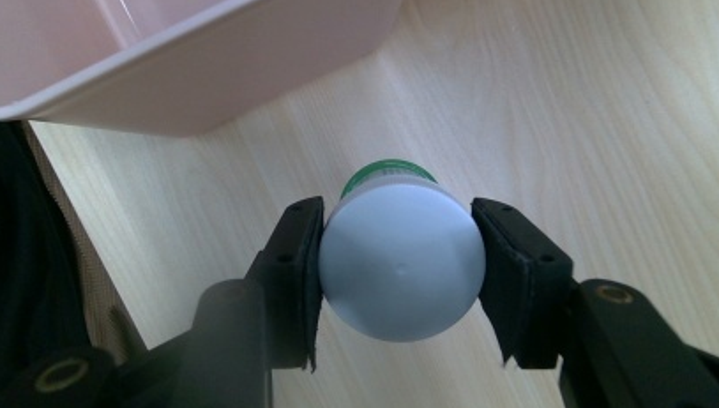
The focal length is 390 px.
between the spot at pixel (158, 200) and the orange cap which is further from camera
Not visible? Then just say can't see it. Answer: can't see it
